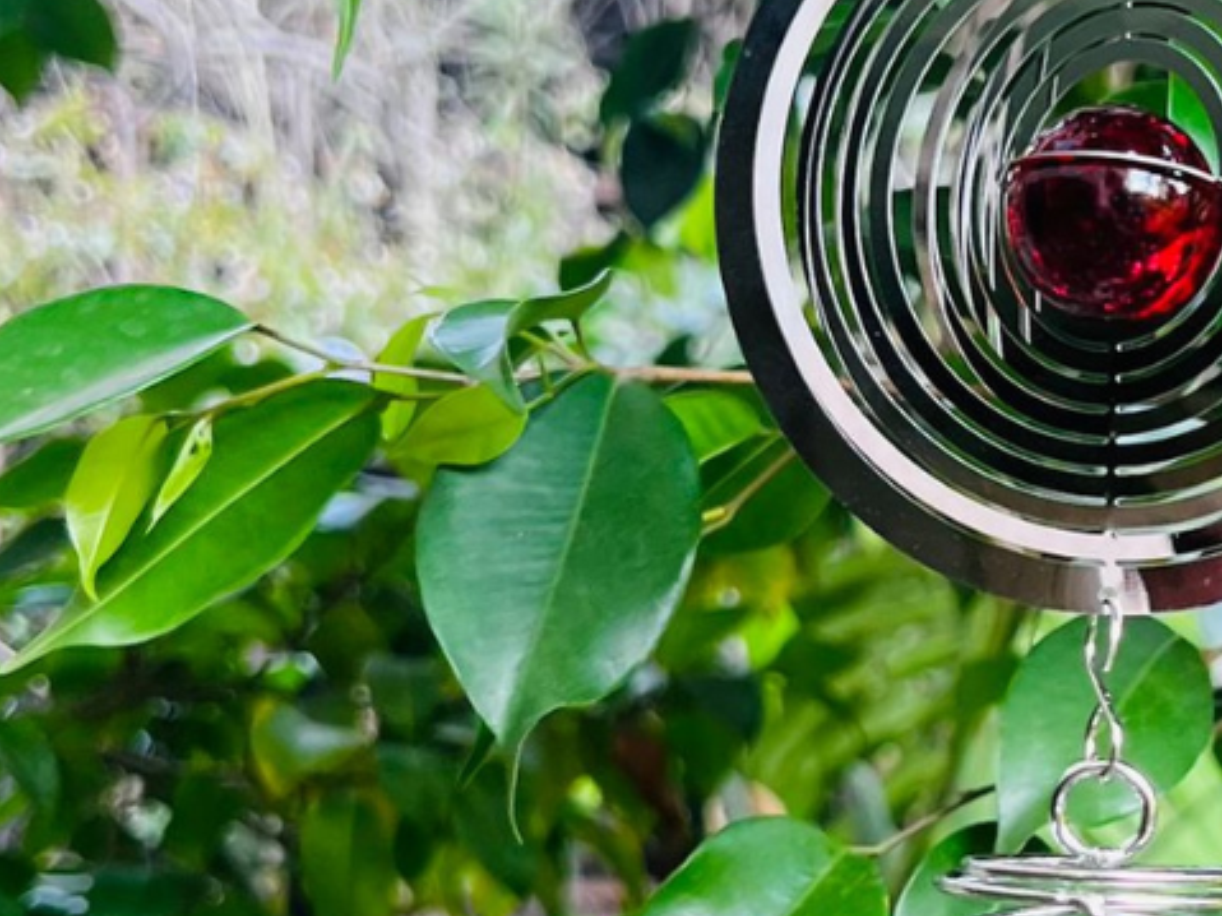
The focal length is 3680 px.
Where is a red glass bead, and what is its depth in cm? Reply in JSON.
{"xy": [1116, 218], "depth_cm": 58.0}
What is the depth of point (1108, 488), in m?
0.62
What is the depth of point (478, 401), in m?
0.66
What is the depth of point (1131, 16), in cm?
65.6
